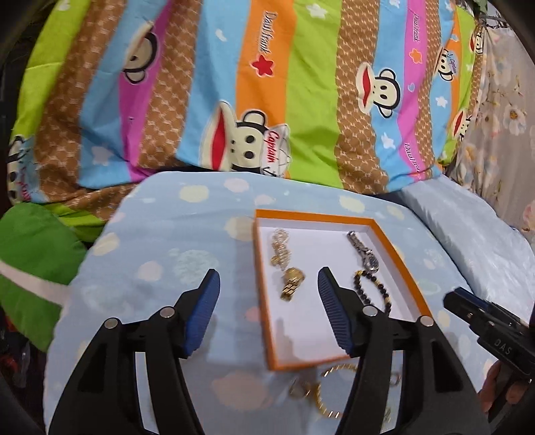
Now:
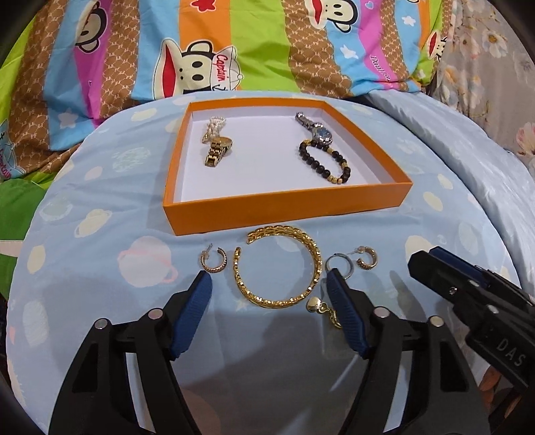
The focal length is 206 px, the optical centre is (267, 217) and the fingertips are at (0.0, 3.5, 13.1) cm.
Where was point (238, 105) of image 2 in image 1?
[301, 218]
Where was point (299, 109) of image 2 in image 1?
[351, 226]
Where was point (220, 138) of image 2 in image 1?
[294, 271]
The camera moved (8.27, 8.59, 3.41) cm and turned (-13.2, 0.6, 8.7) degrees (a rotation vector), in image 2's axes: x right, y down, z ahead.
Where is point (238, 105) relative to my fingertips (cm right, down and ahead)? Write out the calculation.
Match in image 1: (301, 218)
Lens distortion: too large to triangulate
Depth ~ 26.1 cm
Right of the camera ~ -4.1 cm
Down from the camera ~ -16.0 cm
From the fingertips = (right, down, depth) - fingertips = (-4.1, -16.0, 26.1) - (0.0, 3.5, 13.1) = (-4.1, -19.5, 13.0) cm
Between the fingers? no
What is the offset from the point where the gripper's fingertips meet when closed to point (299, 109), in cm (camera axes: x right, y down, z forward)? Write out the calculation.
Match in image 1: (351, 226)
Lens distortion: too large to triangulate
Depth ~ 28.2 cm
Right of the camera ~ 4.9 cm
Down from the camera ~ -16.6 cm
From the fingertips = (right, down, depth) - fingertips = (4.9, -16.6, 28.2) - (0.0, 3.5, 13.1) = (4.9, -20.1, 15.1) cm
Between the fingers? no
